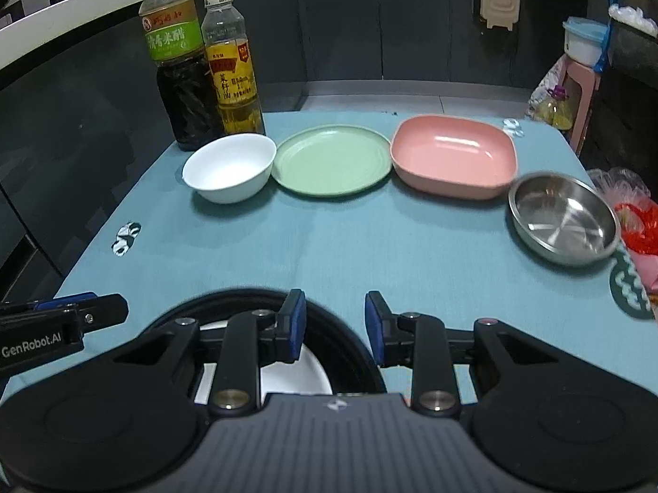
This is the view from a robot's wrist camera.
Planning a pinch grasp on the white bowl at 232,167: how wide is it (millimeters)?
Answer:
103
Out of the steel bowl at 560,216 and the pink dish at 439,154, which one is the farther away?
Answer:
pink dish
